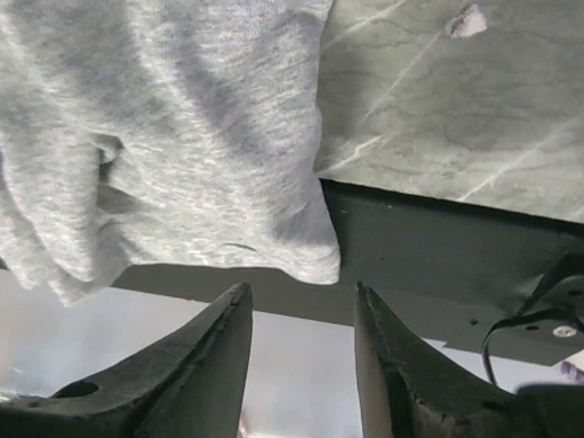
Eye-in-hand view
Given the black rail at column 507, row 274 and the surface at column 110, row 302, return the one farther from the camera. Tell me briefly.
Probably the surface at column 110, row 302.
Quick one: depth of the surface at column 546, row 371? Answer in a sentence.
That's 12.1 in.
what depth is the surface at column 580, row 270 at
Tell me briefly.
Estimated at 8.0 in.
